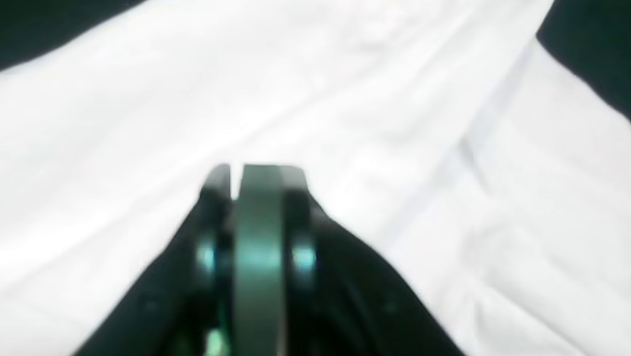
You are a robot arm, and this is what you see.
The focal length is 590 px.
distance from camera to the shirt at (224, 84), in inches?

Depth: 7.1 in.

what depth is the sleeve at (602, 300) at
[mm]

Close to 178 mm.

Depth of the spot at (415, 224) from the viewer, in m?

It's about 0.178 m away.

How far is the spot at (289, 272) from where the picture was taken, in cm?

Its depth is about 8.9 cm.

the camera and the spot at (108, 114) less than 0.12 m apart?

No.

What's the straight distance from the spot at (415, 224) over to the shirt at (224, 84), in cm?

Looks like 7.0 cm.

